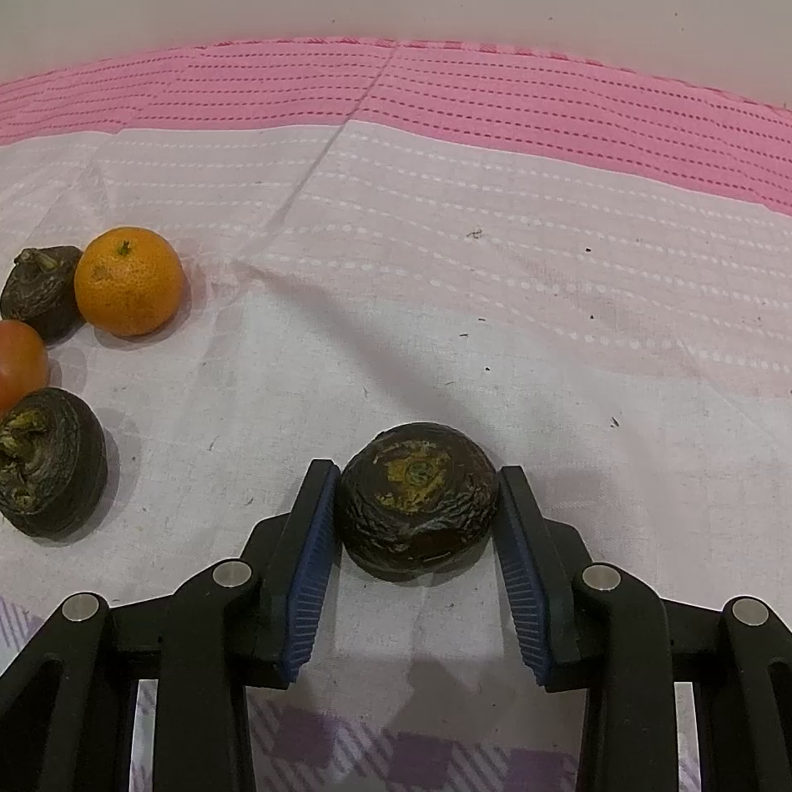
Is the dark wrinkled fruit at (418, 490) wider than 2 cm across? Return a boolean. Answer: true
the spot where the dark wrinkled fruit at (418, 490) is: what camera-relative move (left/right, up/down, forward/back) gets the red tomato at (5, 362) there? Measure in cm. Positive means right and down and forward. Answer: [+12.2, +2.5, -1.6]
